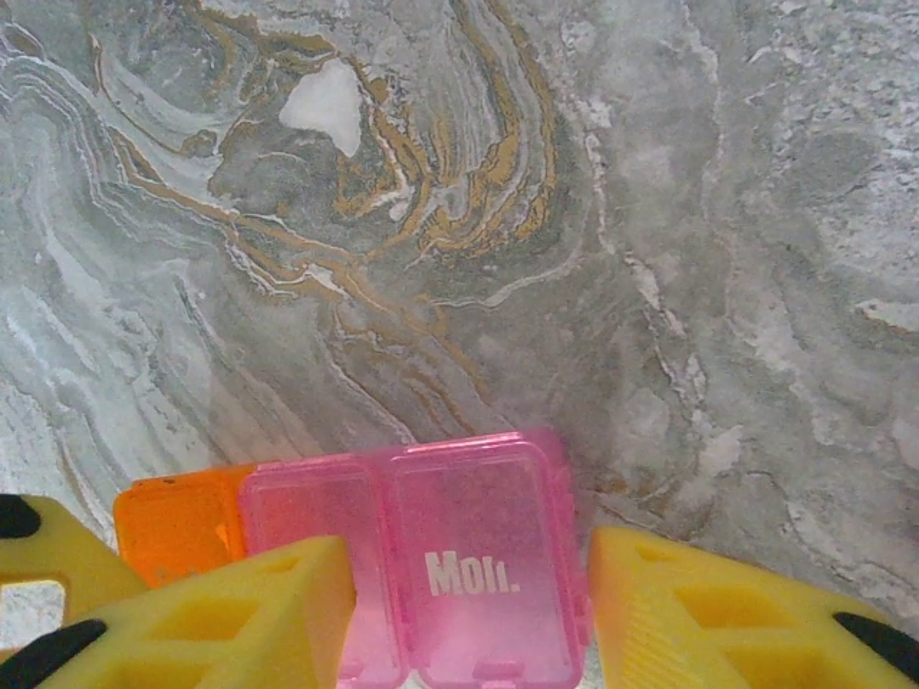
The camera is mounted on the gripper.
- How far ahead of the fingertips is the orange box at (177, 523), measured along the gripper's pointing direction?
- 9 mm
- For a straight-on approach to the pink container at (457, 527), what lateral and vertical repositioning does the gripper need first?
- Left by 2 mm / up by 8 mm
- Is the pointing axis of your fingers within 41 mm of the orange box?
- No
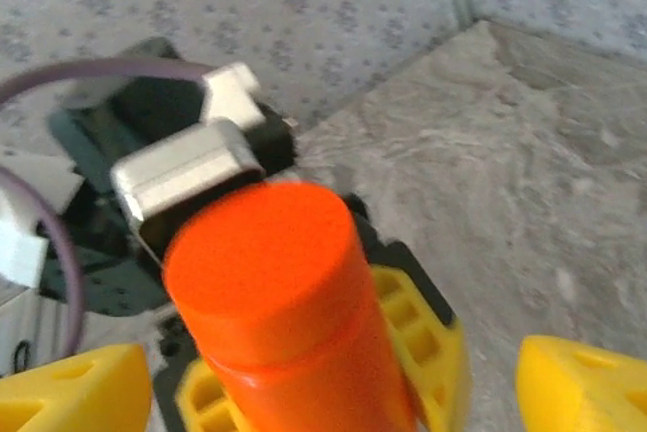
- How far ahead of the fingertips is the orange container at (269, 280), measured along the gripper's pointing direction?
- 28 mm
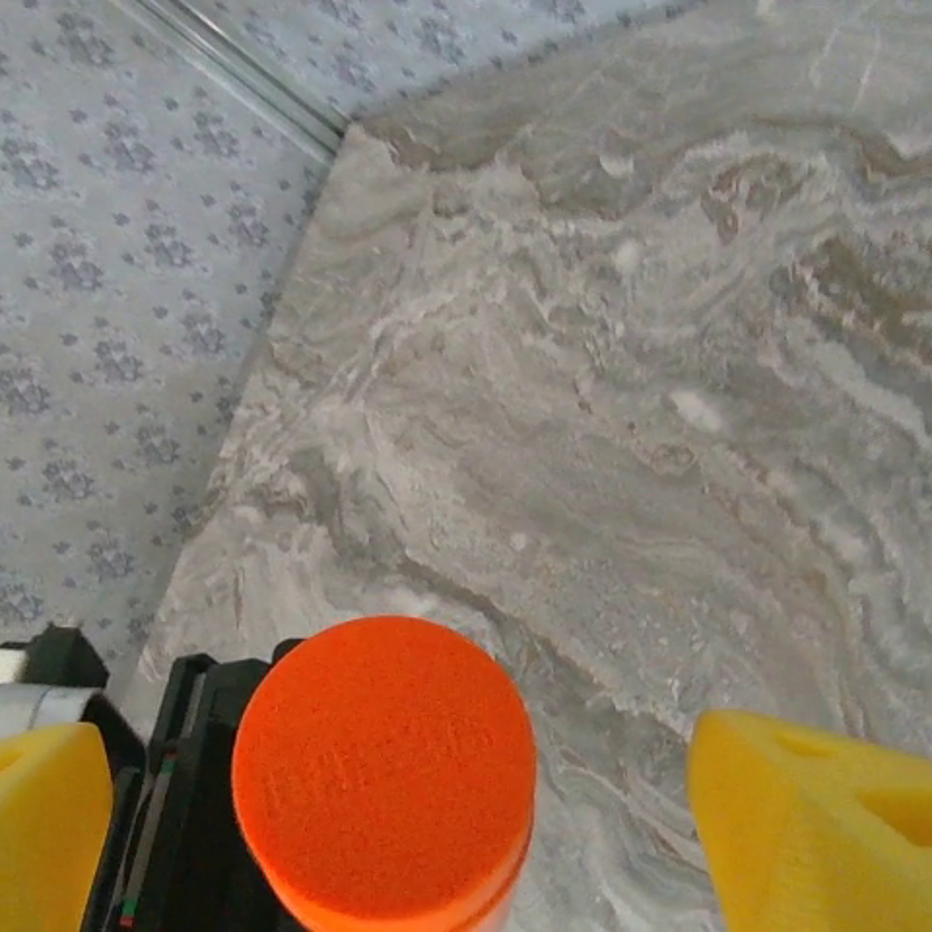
- How far ahead of the fingertips is the opaque orange cylindrical bottle, measured along the gripper's pointing direction?
- 18 mm
